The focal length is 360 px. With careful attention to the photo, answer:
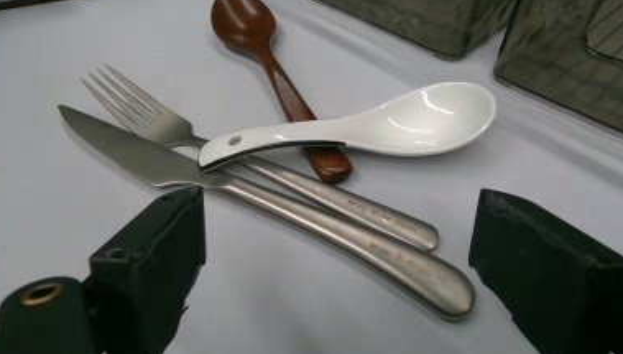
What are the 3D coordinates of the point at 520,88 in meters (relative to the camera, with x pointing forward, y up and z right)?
(0.188, 0.046, 0.109)

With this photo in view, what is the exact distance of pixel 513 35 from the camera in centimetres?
17.7

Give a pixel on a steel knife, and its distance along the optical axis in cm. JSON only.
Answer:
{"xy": [283, 213], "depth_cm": 14.7}

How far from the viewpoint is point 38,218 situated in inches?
6.32

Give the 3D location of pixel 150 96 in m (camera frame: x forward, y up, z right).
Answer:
(0.213, 0.049, -0.097)

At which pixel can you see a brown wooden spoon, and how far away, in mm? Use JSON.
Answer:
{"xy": [242, 18], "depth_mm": 232}

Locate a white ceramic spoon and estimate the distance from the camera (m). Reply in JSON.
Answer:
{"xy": [398, 121], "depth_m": 0.166}

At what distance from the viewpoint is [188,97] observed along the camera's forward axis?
209 millimetres

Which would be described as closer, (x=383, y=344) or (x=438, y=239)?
(x=383, y=344)

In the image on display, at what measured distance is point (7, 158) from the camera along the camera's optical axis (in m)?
0.188

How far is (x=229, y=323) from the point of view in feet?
0.404

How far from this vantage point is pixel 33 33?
0.920 feet

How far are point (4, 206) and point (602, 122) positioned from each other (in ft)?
0.937

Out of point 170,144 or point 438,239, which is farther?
point 170,144

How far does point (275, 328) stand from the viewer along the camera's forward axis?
0.397 feet

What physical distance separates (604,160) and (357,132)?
107 millimetres

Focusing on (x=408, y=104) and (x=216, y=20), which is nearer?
(x=408, y=104)

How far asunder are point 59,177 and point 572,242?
0.207m

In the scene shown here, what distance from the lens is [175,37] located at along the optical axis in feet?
0.845
